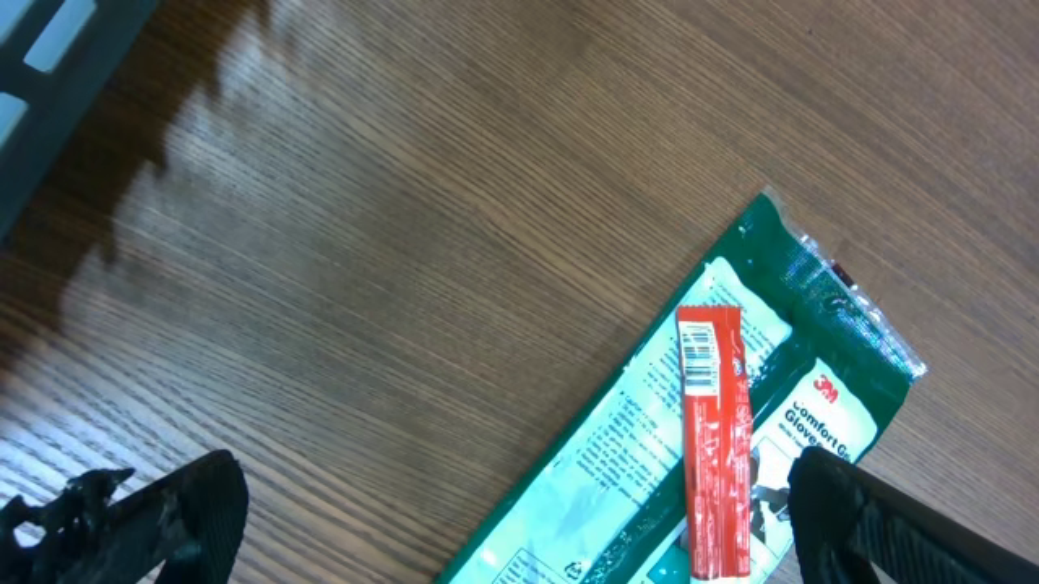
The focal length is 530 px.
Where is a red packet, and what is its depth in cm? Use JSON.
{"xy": [716, 399], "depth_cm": 22.8}
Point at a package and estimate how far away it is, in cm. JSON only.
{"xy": [586, 524], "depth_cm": 23.2}
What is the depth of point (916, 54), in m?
0.275
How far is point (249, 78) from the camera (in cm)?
21.0
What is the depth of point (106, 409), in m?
0.203
